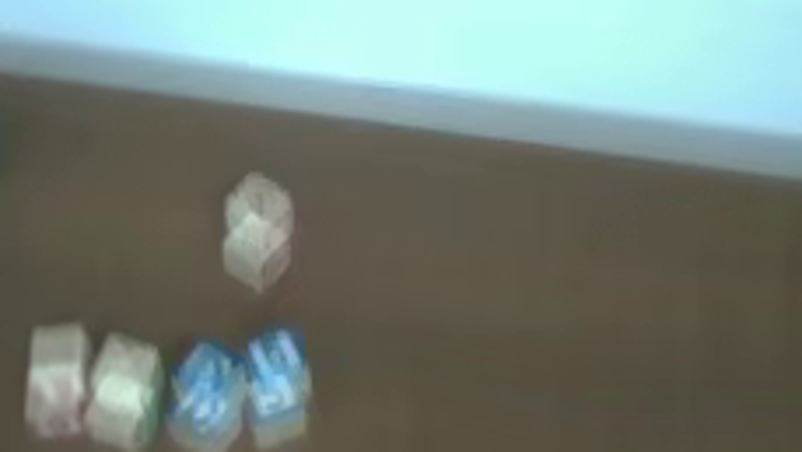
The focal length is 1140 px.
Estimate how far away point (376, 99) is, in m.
0.772
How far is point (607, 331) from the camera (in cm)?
67.1
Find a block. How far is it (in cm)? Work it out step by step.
Pixel: (124, 380)
Endpoints: (117, 445), (133, 341)
Size in the image = sqrt((133 - 117)^2 + (445 - 341)^2) = 105 px
Physical size ≈ 5.8 cm
Distance from the camera = focal length * physical size / size in the image = 1140 * 5.8 / 105 = 63.0 cm
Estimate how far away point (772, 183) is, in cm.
73.1
